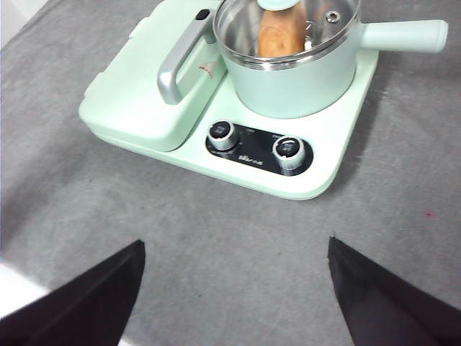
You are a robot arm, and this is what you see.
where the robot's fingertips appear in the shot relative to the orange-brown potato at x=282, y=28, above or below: below
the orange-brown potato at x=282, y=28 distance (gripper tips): 29.2 cm
